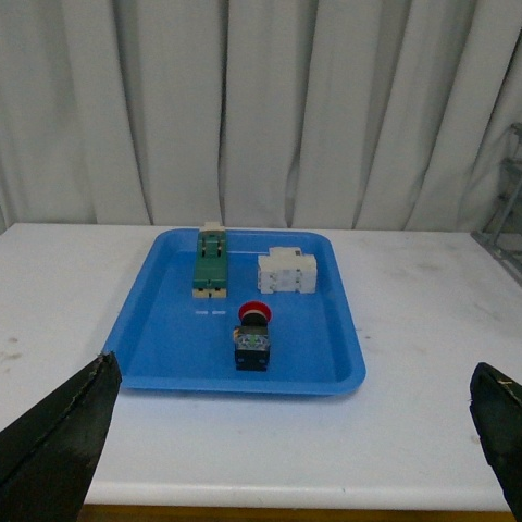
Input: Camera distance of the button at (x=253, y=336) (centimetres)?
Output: 45.7 cm
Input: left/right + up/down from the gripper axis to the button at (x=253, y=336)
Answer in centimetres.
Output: 0.2 cm left, 22.2 cm down
